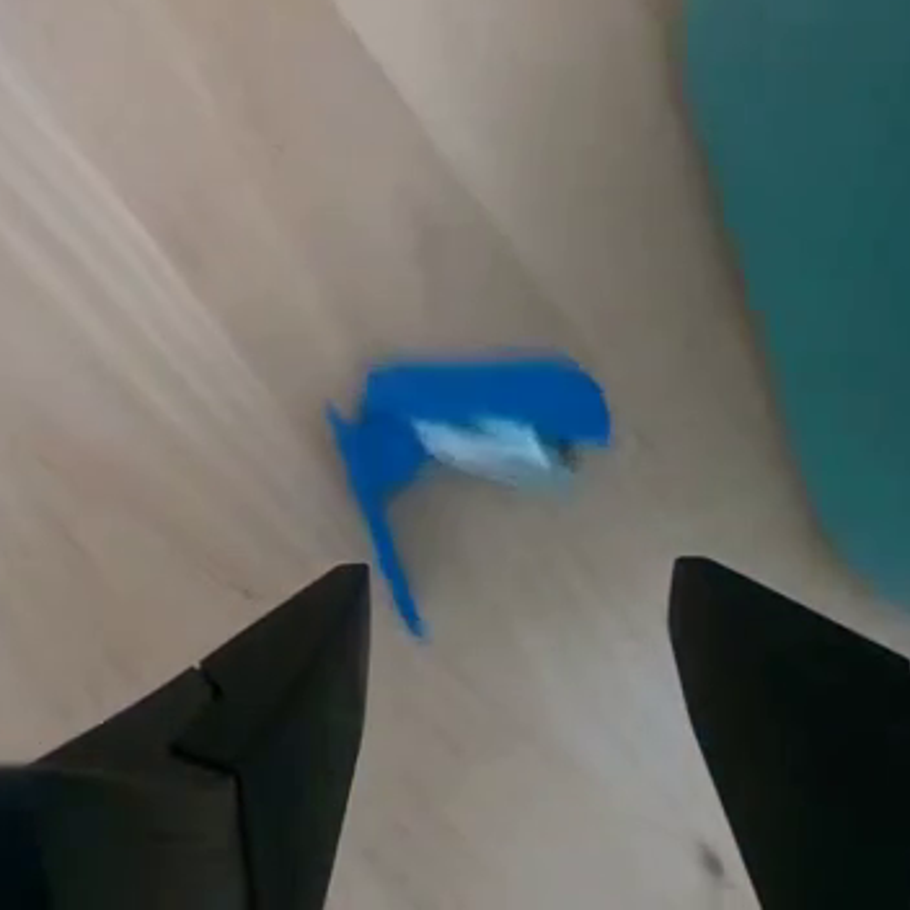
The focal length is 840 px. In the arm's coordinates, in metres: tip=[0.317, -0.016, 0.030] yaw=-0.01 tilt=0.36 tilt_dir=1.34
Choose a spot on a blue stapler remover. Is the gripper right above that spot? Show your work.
Blue stapler remover: pixel (458, 443)
Going straight down, the gripper lands at: (482, 557)
Offset right in the picture ≈ -0.005 m
Offset up in the picture ≈ 0.020 m
Picture right, in the arm's axes = (cos(yaw), sin(yaw)) = (cos(-0.01), sin(-0.01)) = (1.000, -0.010)
Picture up, in the arm's axes = (-sin(yaw), cos(yaw)) = (0.010, 1.000)
Move = offset right * picture right + offset up * picture up = -0.005 * (1.000, -0.010) + 0.020 * (0.010, 1.000) = (-0.005, 0.020) m
Target = tip + move = (0.317, -0.016) + (-0.005, 0.020) = (0.312, 0.004) m
Length of the move = sqrt((-0.005)^2 + 0.020^2) = 0.021 m
Lined up (within 0.02 m)? 0.021 >= 0.02, so no
